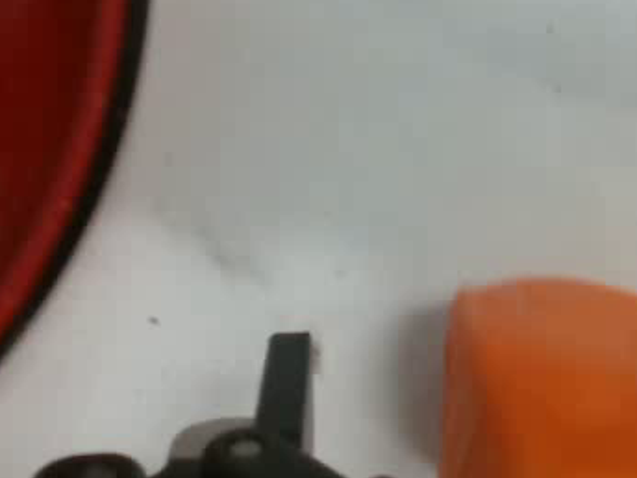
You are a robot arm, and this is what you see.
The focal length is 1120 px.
- I'm trying to tell which is farther from the camera, the spot at (63, 84) or the spot at (619, 393). Answer in a sentence.
- The spot at (63, 84) sits farther back.
- Between the spot at (300, 104) and the spot at (63, 84), how far is it? (Unit: cm) Tell me briefly.
- Best guess: 4.8 centimetres.
- Which one is less deep in the scene, the spot at (539, 467) or the spot at (202, 365)? Tell me briefly.
- The spot at (539, 467).
- Are the camera and the spot at (300, 104) less than 55 centimetres apart?
- Yes
